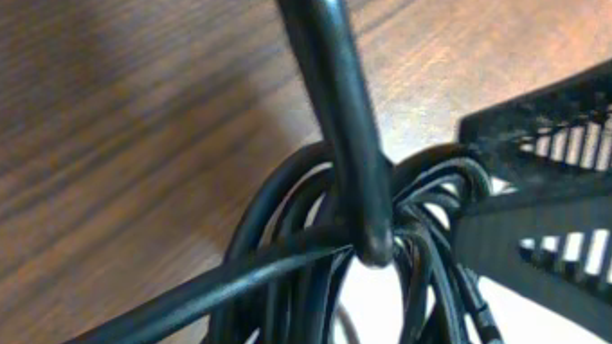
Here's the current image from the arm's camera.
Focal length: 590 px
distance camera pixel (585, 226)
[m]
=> 0.125
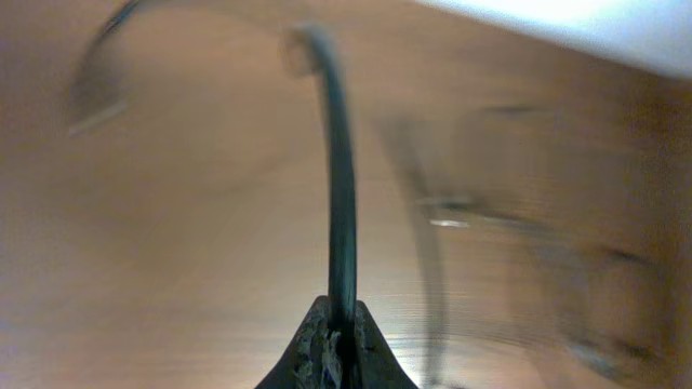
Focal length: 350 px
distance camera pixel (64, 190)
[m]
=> 0.278
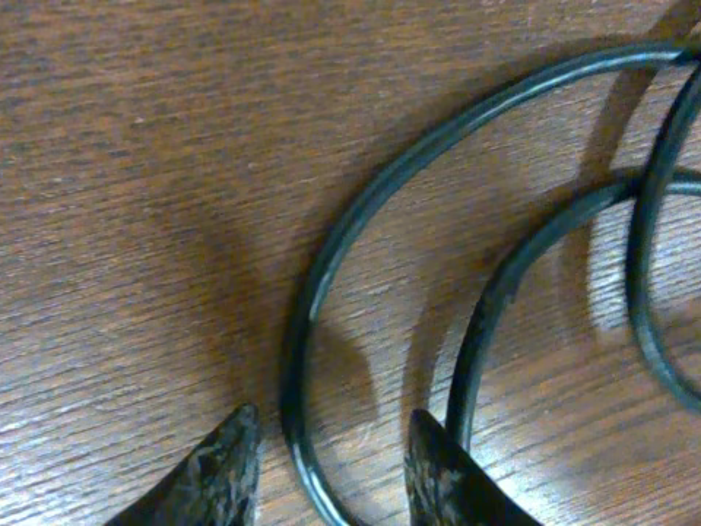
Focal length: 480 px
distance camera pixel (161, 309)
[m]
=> 0.094
